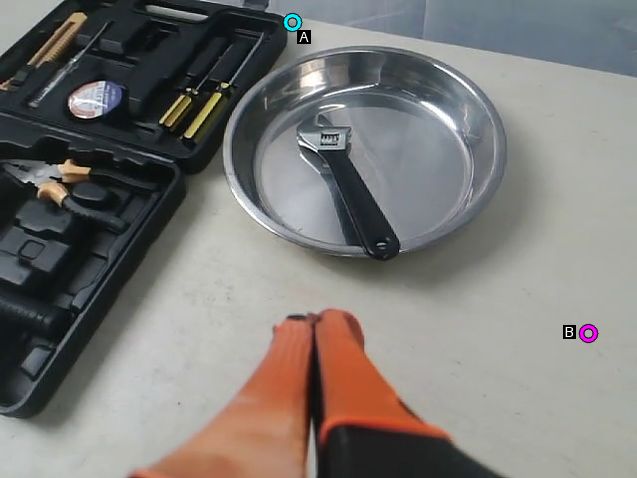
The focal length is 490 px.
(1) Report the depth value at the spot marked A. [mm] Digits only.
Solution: 581
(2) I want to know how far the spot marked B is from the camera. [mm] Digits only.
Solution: 346
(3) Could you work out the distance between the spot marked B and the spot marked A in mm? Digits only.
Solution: 447
